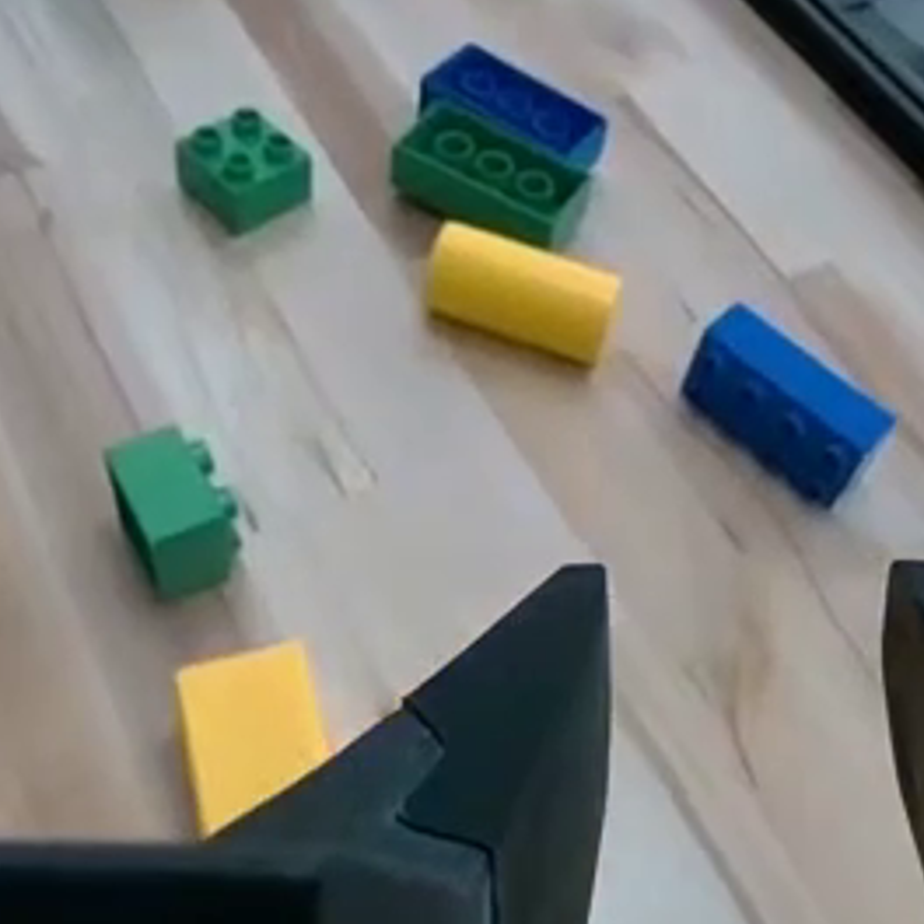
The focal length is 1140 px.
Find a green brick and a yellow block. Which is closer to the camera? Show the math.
Green brick: pixel (470, 173), depth ≈ 40.4 cm
Yellow block: pixel (519, 292), depth ≈ 36.4 cm
Comparison: 36.4 < 40.4
Answer: yellow block
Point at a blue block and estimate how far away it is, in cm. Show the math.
Location: (775, 400)
Edge pixels: (700, 344), (859, 464)
Apparent span = √((859 − 700)² + (464 − 344)²) = 199 px
Real span ≈ 6.2 cm
Distance from the camera = focal length × real span ÷ apparent span = 1140 × 6.2 ÷ 199 = 35.5 cm
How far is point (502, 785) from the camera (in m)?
0.065
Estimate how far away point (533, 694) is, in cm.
7.7
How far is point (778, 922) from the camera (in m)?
0.286
